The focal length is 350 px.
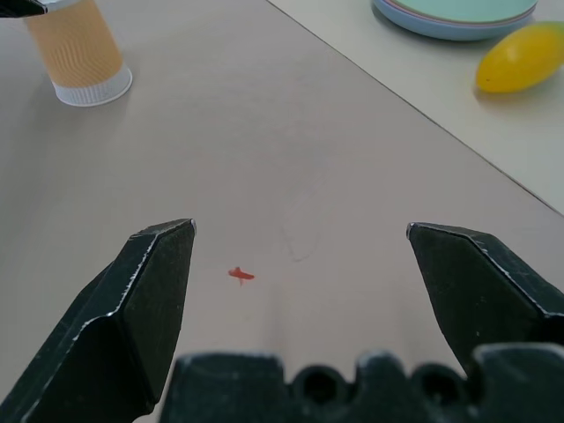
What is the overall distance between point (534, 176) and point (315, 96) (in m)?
0.20

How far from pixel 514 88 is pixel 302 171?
0.691 feet

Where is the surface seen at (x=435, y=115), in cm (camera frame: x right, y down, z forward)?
(14.4, -8.6, 31.6)

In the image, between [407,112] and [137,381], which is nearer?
[137,381]

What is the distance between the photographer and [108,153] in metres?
0.28

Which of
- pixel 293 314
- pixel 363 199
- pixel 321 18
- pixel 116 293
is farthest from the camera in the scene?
pixel 321 18

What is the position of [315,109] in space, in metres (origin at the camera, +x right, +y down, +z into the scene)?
(0.035, -0.091, 0.318)

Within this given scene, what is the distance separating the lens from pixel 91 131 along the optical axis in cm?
29.5

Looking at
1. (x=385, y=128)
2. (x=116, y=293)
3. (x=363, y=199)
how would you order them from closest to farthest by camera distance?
(x=116, y=293), (x=363, y=199), (x=385, y=128)

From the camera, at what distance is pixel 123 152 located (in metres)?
0.28

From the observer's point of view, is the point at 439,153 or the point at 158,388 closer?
the point at 158,388

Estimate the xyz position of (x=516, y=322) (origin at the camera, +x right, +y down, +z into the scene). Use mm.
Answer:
(43, 20, 61)

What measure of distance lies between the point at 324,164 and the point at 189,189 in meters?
0.11

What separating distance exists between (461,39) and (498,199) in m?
0.21

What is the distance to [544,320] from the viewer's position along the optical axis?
2.27 inches

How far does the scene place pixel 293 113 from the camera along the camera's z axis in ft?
1.03

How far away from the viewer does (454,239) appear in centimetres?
7.9

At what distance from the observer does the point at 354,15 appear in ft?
1.40

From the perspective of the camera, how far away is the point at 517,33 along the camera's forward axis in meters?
0.31

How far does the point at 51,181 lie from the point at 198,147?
113mm

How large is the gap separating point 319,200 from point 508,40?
0.23 m

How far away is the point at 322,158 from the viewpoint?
0.28 metres
